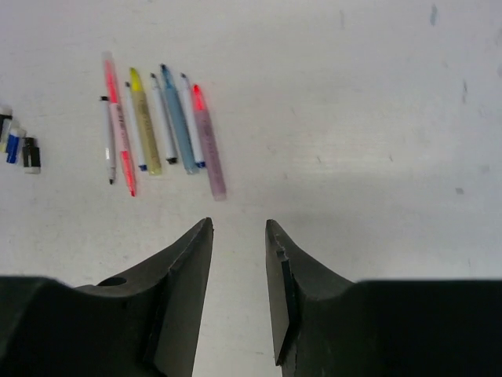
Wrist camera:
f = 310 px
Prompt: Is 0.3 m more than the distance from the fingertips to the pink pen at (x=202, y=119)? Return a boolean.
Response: True

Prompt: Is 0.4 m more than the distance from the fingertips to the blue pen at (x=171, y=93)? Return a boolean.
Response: True

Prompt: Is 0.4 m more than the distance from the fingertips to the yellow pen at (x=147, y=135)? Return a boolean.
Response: True

